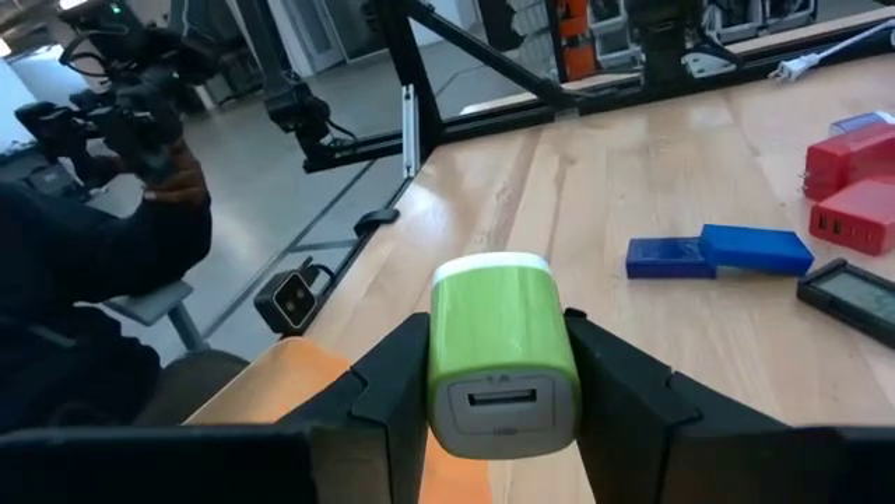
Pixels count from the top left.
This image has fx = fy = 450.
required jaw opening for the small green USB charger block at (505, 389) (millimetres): 26
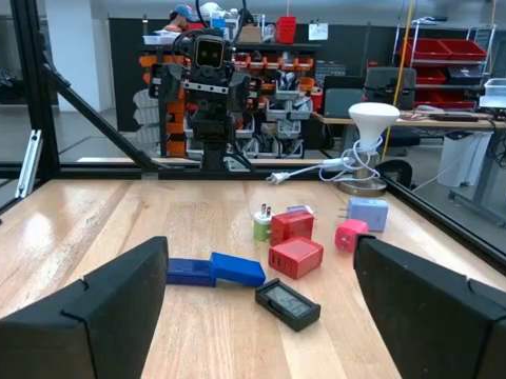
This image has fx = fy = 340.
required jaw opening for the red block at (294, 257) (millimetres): 56
